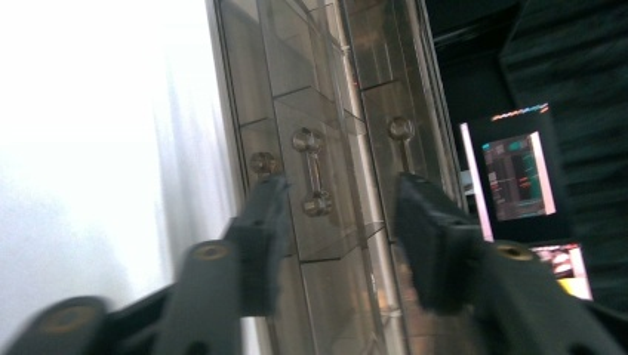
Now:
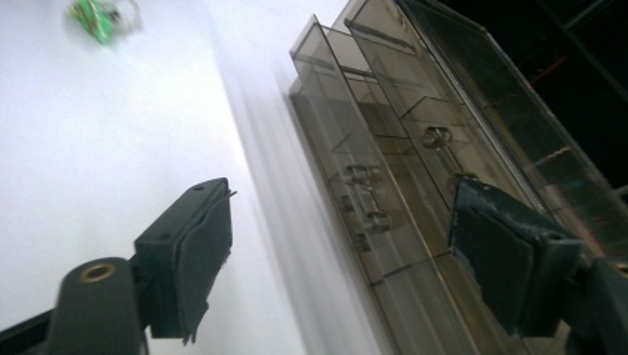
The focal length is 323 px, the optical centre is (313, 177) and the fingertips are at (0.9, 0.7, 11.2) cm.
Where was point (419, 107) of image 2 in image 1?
[387, 88]
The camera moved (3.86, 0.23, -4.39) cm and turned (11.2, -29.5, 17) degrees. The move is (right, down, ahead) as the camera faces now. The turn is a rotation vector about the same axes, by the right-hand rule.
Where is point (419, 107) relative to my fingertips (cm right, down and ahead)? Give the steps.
Match in image 1: (387, 88)
Lens distortion: small
With the camera's turn undone = (387, 88) rotated by (-11.2, 29.5, -17) degrees = (564, 89)
Disparity in x = 564 - 419 = 145 px
Pixels from centre = 564 - 313 = 251 px
Depth = (focal length * move right - pixels from centre * move ahead) / disparity = (323 * 3.86 - 251 * (-4.39)) / 145 = (1246.78 - (-1101.89)) / 145 = 2348.67 / 145 = 16.2 cm
Right of the camera = (x - centre x) * depth / focal length = (419 - 313) * 16.2 / 323 = 5.3 cm
Down from the camera = (y - centre y) * depth / focal length = (107 - 177) * 16.2 / 323 = -3.5 cm
Offset = (right, down, depth) - fingertips = (5.3, -3.5, 16.2) - (0.9, 0.7, 11.2) = (4.4, -4.2, 5.0) cm
Would closing now pinch that exact spot? no
